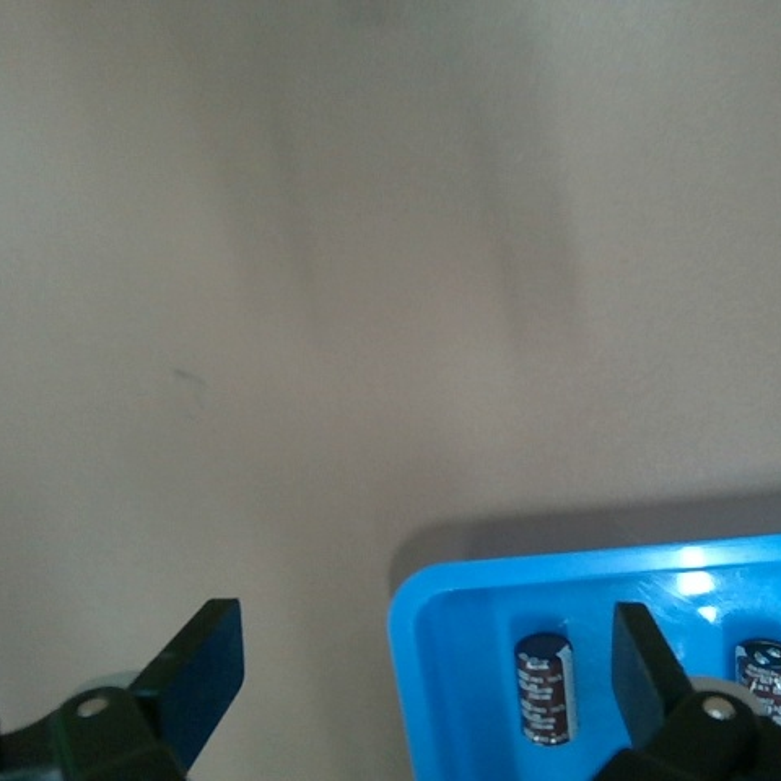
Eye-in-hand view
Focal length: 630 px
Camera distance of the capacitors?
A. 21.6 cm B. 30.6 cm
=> B
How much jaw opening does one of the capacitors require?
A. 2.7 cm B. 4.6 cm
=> A
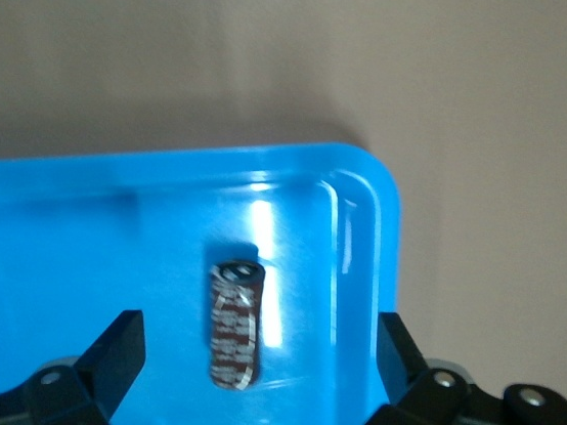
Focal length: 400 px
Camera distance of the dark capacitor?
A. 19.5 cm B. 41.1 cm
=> A
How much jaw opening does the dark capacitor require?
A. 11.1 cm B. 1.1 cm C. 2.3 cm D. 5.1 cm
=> C
